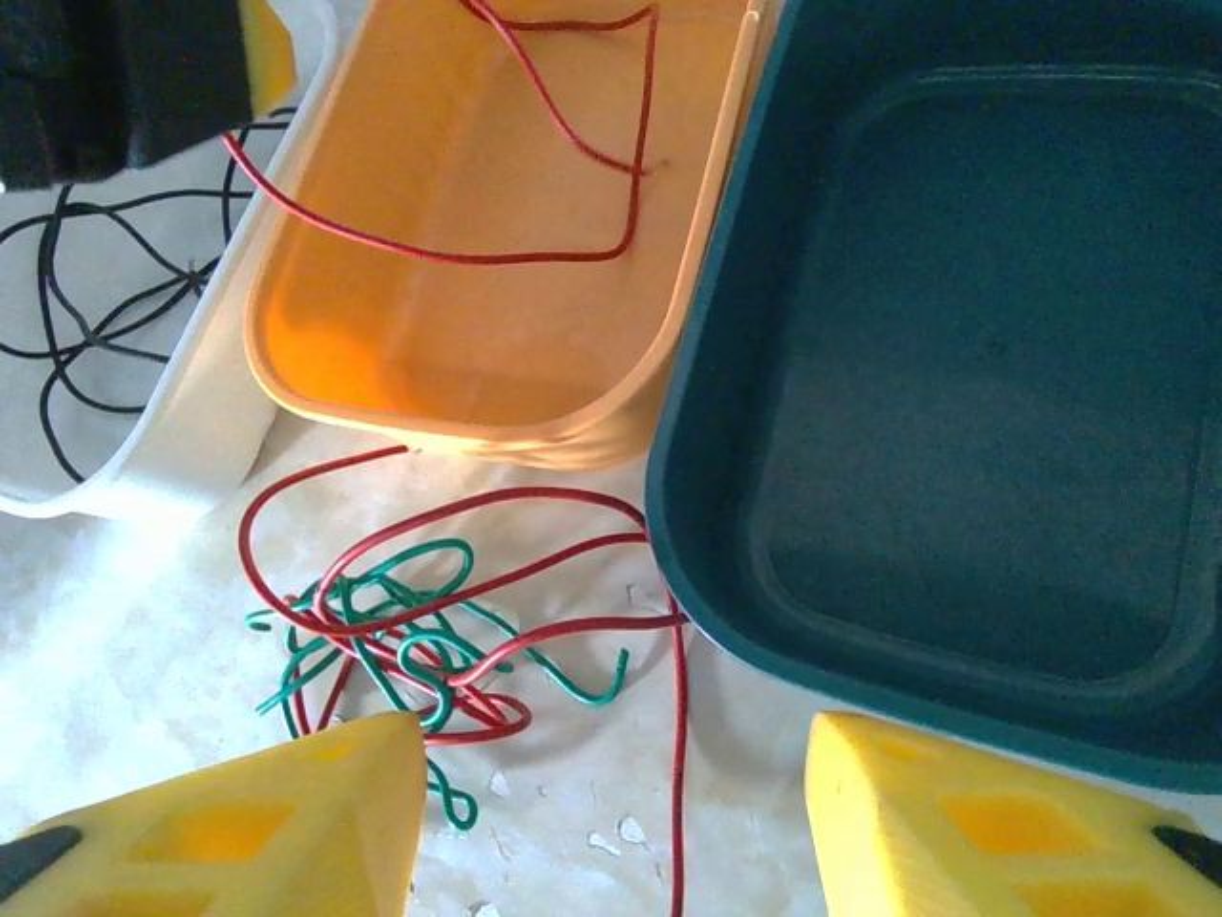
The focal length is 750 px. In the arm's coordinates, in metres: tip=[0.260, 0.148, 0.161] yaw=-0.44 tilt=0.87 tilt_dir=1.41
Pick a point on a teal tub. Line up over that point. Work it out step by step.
Teal tub: pixel (955, 383)
Where the gripper would land: (770, 755)
Offset right in the image ~ 0.069 m
Offset up in the image ~ 0.112 m
Image right, in the arm's axes = (cos(yaw), sin(yaw)) = (cos(-0.44), sin(-0.44)) = (0.905, -0.426)
Image up, in the arm's axes = (-sin(yaw), cos(yaw)) = (0.426, 0.905)
Move = offset right * image right + offset up * image up = 0.069 * (0.905, -0.426) + 0.112 * (0.426, 0.905) = (0.110, 0.072) m
Target = tip + move = (0.260, 0.148) + (0.110, 0.072) = (0.370, 0.220) m
Length of the move = sqrt(0.110**2 + 0.072**2) = 0.131 m
Lined up already (within 0.02 m)? 0.131 >= 0.02, so no
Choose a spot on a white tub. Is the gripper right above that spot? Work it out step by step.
White tub: pixel (172, 478)
Where the gripper would land: (770, 755)
Offset right in the image ~ -0.213 m
Offset up in the image ~ 0.100 m
Image right, in the arm's axes = (cos(yaw), sin(yaw)) = (cos(-0.44), sin(-0.44)) = (0.905, -0.426)
Image up, in the arm's axes = (-sin(yaw), cos(yaw)) = (0.426, 0.905)
Move = offset right * image right + offset up * image up = -0.213 * (0.905, -0.426) + 0.100 * (0.426, 0.905) = (-0.150, 0.181) m
Target = tip + move = (0.260, 0.148) + (-0.150, 0.181) = (0.110, 0.329) m
Length of the move = sqrt((-0.150)**2 + 0.181**2) = 0.235 m
Lined up (within 0.02 m)? 0.235 >= 0.02, so no
